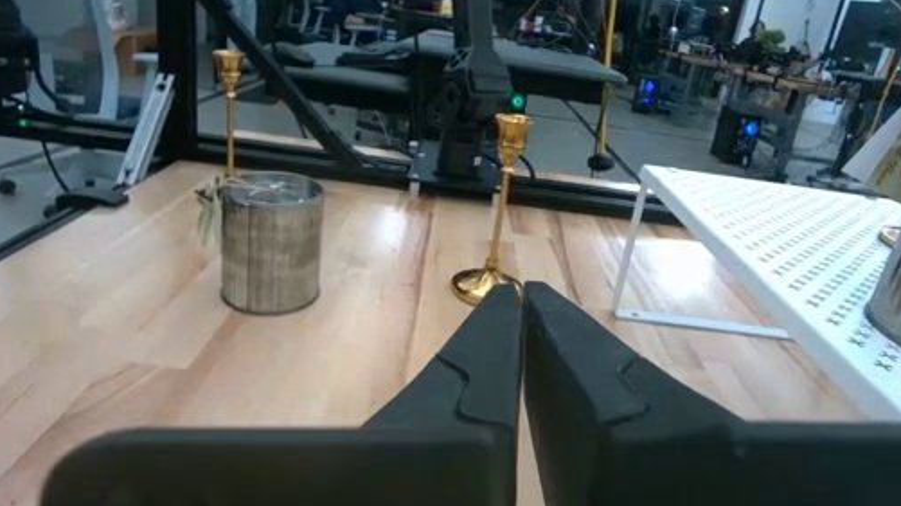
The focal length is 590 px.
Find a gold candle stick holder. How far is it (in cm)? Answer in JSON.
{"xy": [473, 281], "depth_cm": 53.1}
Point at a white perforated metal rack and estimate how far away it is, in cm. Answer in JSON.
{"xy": [792, 236], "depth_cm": 36.0}
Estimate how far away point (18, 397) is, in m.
0.331
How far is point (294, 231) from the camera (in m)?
0.431
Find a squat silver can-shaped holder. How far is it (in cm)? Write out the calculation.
Location: (268, 200)
Endpoints: (271, 173), (271, 314)
Size in pixels = 314 - 173 = 141 px
Actual size ≈ 10.7 cm
Depth = focal length * actual size / size in pixels = 590 * 10.7 / 141 = 44.8 cm
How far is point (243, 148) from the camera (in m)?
0.778
